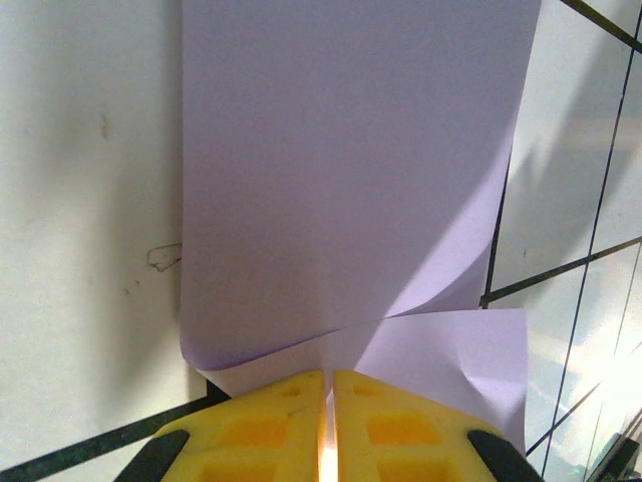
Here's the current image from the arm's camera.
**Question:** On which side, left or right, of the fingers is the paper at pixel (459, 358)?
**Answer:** right

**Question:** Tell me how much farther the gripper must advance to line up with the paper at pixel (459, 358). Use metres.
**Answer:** 0.024

